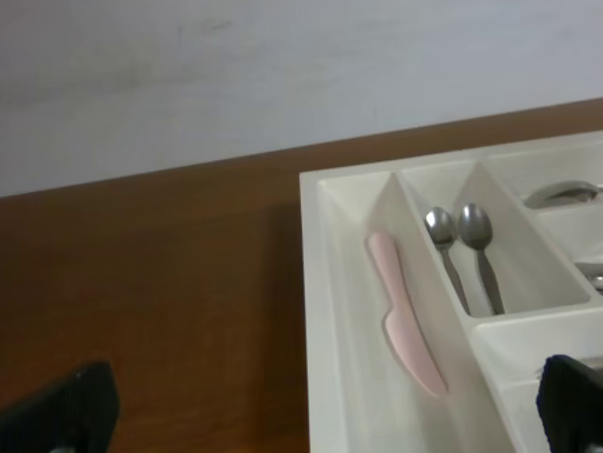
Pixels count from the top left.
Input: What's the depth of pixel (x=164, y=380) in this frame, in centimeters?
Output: 32.1
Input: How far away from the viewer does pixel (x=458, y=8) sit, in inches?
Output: 21.4
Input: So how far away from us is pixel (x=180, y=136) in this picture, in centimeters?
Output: 60.5
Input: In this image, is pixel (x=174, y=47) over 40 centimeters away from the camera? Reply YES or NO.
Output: YES.
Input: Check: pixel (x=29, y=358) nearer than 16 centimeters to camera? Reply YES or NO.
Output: NO.
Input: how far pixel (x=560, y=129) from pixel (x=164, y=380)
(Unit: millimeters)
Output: 536
